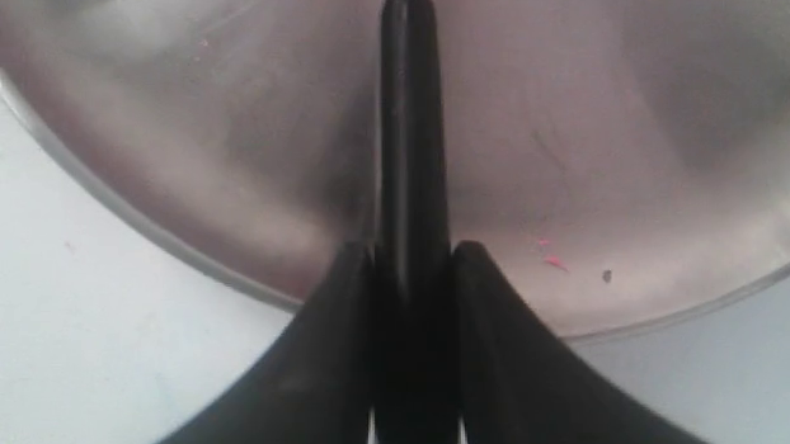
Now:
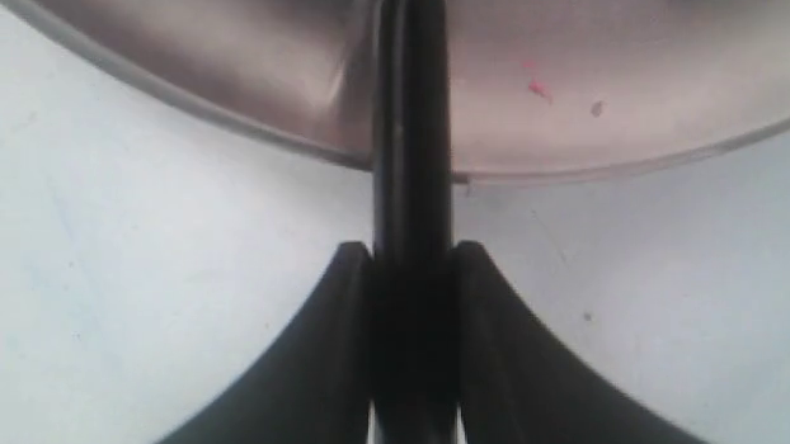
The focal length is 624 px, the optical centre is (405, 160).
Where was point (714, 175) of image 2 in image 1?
[728, 343]
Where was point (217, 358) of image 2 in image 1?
out of view
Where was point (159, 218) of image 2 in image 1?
hidden
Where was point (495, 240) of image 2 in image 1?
hidden
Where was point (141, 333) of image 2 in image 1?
out of view
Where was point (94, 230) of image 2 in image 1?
hidden
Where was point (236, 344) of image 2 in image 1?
out of view
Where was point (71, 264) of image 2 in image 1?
out of view
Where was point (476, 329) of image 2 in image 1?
on the gripper
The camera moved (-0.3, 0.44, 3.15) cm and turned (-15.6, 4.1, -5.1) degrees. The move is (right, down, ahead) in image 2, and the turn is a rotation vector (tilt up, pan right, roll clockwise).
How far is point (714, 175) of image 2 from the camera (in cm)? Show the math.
In image 1: (728, 343)
Lens distortion: small
Without the rotation = (728, 343) rotated by (15.6, -4.1, 5.1) degrees = (652, 189)
Disparity in x = 652 - 714 = -62 px
Pixels from centre = 652 - 405 = 247 px
Depth = (focal length * move right - pixels from centre * move ahead) / disparity = (624 * (-0.3) - 247 * 3.15) / (-62) = (-187.2 - 778.05) / (-62) = -965.25 / (-62) = 15.6 cm
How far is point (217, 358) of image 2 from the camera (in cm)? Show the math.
In image 1: out of view, so can't triangulate
Depth: about 16.2 cm
